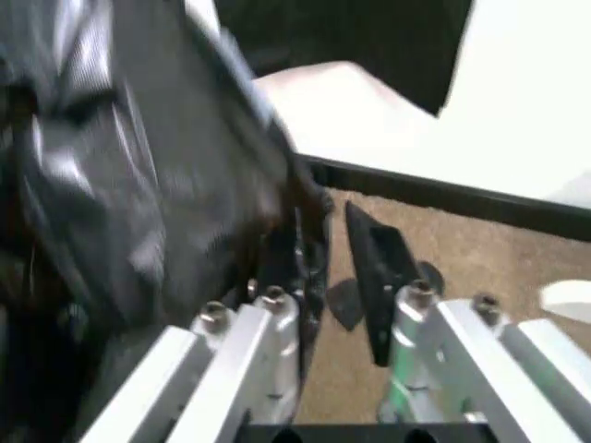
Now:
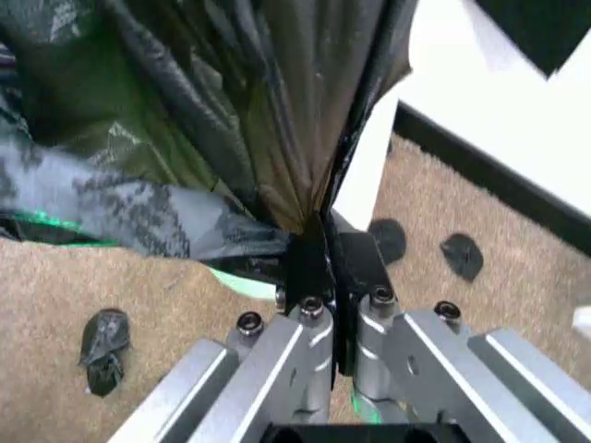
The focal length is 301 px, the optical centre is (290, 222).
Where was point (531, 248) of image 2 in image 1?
[486, 246]
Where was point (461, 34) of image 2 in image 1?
[361, 93]
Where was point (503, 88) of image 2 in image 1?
[413, 122]
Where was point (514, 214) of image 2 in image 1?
[463, 219]
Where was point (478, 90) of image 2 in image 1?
[393, 131]
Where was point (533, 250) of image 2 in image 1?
[488, 247]
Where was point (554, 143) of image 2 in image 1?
[473, 150]
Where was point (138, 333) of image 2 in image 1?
out of view
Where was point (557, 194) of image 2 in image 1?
[492, 189]
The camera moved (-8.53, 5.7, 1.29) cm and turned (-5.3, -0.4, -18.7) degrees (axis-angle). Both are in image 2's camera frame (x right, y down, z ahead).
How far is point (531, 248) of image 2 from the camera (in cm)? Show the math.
Same point in image 1: (486, 246)
Lens distortion: small
Corrected for the turn = (486, 246) rotated by (5.3, 0.4, 18.7) degrees = (473, 280)
Disparity in x = 473 − 531 = -58 px
Pixels from centre = 473 − 290 = 183 px
Depth = (focal length × move right − pixels from centre × move ahead) / disparity = (301 × (-8.53) − 183 × 1.29) / (-58) = (-2567.53 − 236.07) / (-58) = -2803.6 / (-58) = 48.3 cm
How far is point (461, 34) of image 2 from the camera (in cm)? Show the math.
Same point in image 1: (361, 93)
Lens distortion: small, but non-square pixels can throw off triangulation
Estimated depth ≈ 41.5 cm
